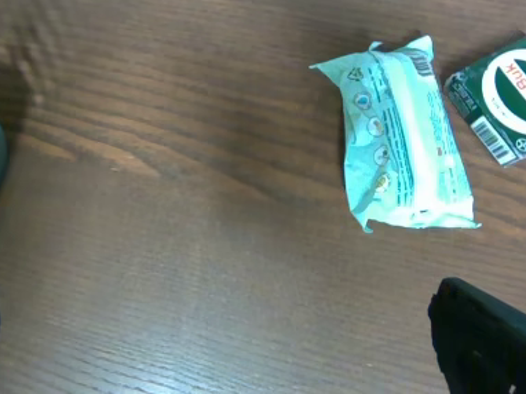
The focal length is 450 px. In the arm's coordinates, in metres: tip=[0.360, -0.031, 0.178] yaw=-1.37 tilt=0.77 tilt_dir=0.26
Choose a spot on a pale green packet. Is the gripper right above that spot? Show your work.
Pale green packet: pixel (408, 189)
Where the gripper would land: (227, 296)
Offset right in the image ≈ 0.101 m
Offset up in the image ≈ 0.057 m
Image right, in the arm's axes = (cos(yaw), sin(yaw)) = (cos(-1.37), sin(-1.37)) = (0.199, -0.980)
Image up, in the arm's axes = (-sin(yaw), cos(yaw)) = (0.980, 0.199)
Move = offset right · image right + offset up · image up = 0.101 · (0.199, -0.980) + 0.057 · (0.980, 0.199) = (0.076, -0.088) m
New position = tip + move = (0.360, -0.031) + (0.076, -0.088) = (0.436, -0.119) m
Distance to move = √(0.076² + (-0.088)²) = 0.116 m
Lined up (within 0.02 m)? 0.116 ≥ 0.02, so no
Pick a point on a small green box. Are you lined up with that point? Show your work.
Small green box: pixel (521, 97)
Where the gripper would land: (227, 296)
Offset right in the image ≈ 0.177 m
Offset up in the image ≈ 0.114 m
Image right, in the arm's axes = (cos(yaw), sin(yaw)) = (cos(-1.37), sin(-1.37)) = (0.199, -0.980)
Image up, in the arm's axes = (-sin(yaw), cos(yaw)) = (0.980, 0.199)
Move = offset right · image right + offset up · image up = 0.177 · (0.199, -0.980) + 0.114 · (0.980, 0.199) = (0.147, -0.151) m
New position = tip + move = (0.360, -0.031) + (0.147, -0.151) = (0.507, -0.182) m
Distance to move = √(0.147² + (-0.151)²) = 0.211 m
Lined up (within 0.02 m)? 0.211 ≥ 0.02, so no
